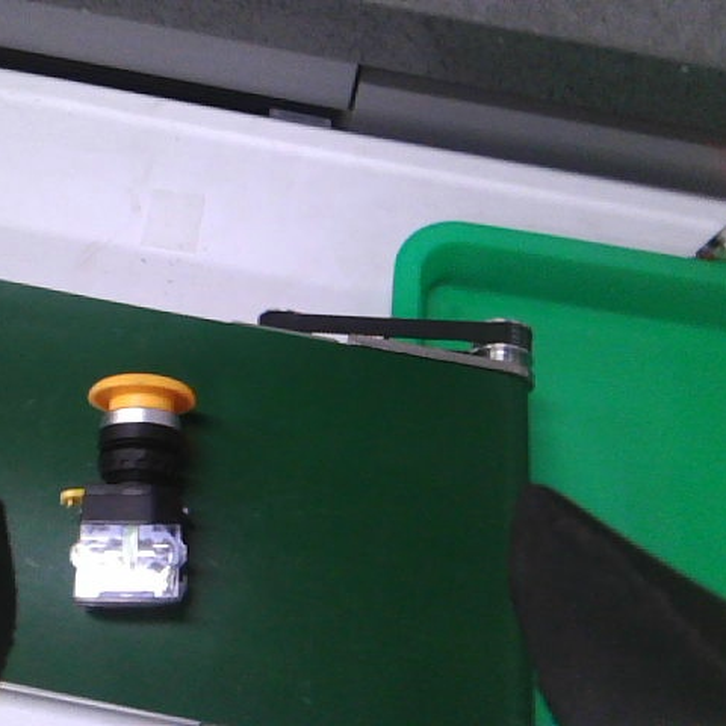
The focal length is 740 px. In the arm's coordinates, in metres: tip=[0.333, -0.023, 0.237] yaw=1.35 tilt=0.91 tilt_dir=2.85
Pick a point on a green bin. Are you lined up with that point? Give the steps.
Green bin: pixel (625, 380)
Where the gripper would land if lowered vertically: (238, 685)
Gap right in the image: about 0.203 m
Gap up in the image: about 0.151 m
Image right, in the arm's axes = (cos(yaw), sin(yaw)) = (cos(1.35), sin(1.35)) = (0.219, 0.976)
Image up, in the arm's axes = (-sin(yaw), cos(yaw)) = (-0.976, 0.219)
Move = gap right * image right + gap up * image up = 0.203 * (0.219, 0.976) + 0.151 * (-0.976, 0.219) = (-0.103, 0.231) m
Target = tip + move = (0.333, -0.023) + (-0.103, 0.231) = (0.230, 0.208) m
Length of the move = sqrt((-0.103)^2 + 0.231^2) = 0.253 m
Lined up (within 0.02 m)? 0.253 >= 0.02, so no
